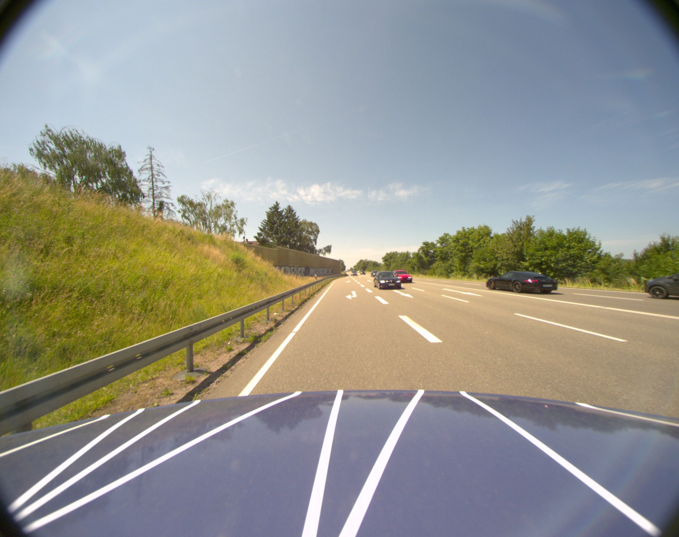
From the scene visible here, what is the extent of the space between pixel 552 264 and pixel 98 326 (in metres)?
32.0

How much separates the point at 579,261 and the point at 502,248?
7.83 metres

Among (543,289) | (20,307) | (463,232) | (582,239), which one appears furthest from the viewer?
(463,232)

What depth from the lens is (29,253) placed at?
19.9 feet

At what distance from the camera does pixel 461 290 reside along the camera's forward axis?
1721 centimetres

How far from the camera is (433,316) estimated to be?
8.42 metres

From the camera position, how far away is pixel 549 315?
800cm

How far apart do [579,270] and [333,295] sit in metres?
24.1

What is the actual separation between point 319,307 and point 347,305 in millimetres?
1416

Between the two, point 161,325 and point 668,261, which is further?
point 668,261

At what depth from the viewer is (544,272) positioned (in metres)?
24.5

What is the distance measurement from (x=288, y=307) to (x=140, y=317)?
221 inches

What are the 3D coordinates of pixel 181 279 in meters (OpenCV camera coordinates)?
(-6.45, 0.32, 9.64)

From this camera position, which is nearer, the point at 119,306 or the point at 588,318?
the point at 119,306

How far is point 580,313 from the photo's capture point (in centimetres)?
825

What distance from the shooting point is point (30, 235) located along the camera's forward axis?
631 cm

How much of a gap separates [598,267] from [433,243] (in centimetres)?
4155

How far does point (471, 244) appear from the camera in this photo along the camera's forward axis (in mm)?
39072

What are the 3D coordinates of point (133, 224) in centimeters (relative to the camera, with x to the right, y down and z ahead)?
(-1035, -232, 1194)

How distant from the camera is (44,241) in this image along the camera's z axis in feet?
21.9

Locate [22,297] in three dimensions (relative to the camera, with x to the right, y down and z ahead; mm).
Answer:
(-6439, 532, 4823)

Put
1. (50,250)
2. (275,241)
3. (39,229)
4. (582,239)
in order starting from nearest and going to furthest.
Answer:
(50,250) → (39,229) → (582,239) → (275,241)

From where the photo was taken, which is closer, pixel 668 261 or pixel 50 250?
pixel 50 250
